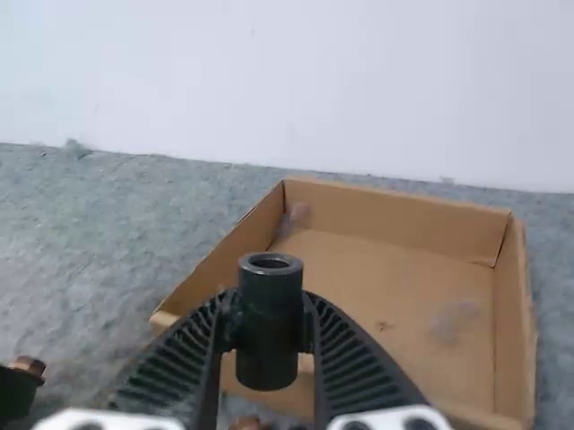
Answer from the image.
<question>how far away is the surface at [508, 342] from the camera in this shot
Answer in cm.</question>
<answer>20</answer>
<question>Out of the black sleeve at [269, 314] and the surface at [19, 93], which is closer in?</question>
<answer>black sleeve at [269, 314]</answer>
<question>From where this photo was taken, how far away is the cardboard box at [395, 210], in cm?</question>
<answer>28</answer>
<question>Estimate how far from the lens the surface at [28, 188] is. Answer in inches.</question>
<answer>16</answer>
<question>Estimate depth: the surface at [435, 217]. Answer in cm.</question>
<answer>27</answer>
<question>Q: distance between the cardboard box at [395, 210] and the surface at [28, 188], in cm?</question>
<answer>36</answer>
